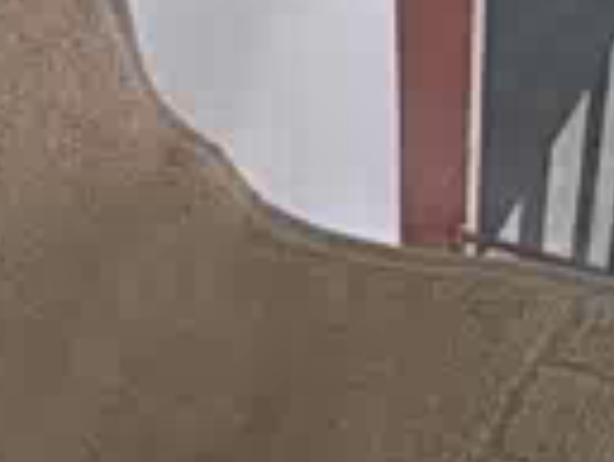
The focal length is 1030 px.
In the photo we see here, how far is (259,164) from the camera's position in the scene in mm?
436

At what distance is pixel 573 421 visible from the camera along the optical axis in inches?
10.75

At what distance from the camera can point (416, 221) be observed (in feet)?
10.911

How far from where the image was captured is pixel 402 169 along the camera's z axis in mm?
3140

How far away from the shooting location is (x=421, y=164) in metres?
3.251

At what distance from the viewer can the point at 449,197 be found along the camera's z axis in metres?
3.546

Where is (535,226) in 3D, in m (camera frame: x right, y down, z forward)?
(0.964, -0.032, 4.618)

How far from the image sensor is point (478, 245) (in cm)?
372.6

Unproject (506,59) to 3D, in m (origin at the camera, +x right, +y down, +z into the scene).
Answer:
(0.689, -0.607, 3.688)

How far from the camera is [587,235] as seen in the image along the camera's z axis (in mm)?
5638

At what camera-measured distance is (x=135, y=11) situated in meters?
0.338

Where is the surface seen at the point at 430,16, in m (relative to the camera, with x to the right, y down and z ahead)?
(0.350, -0.622, 3.000)
